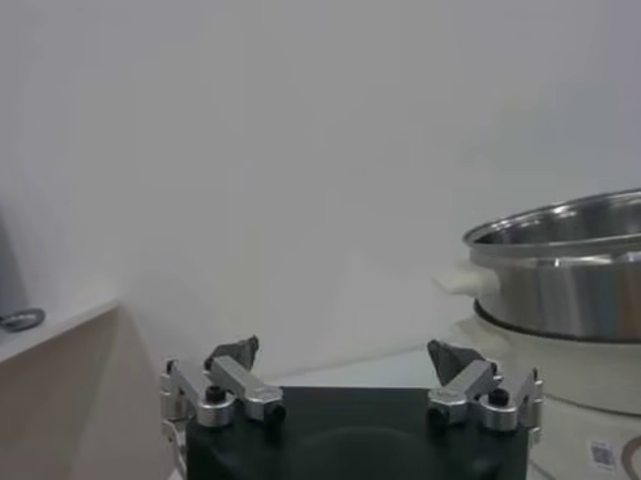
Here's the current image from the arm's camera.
The distance from the camera to pixel x=81, y=462 comes out to 0.863m.
Relative to the camera, pixel x=592, y=252 sits at a depth of 0.294m.
The distance between the lens and pixel x=628, y=22 is 0.675m.
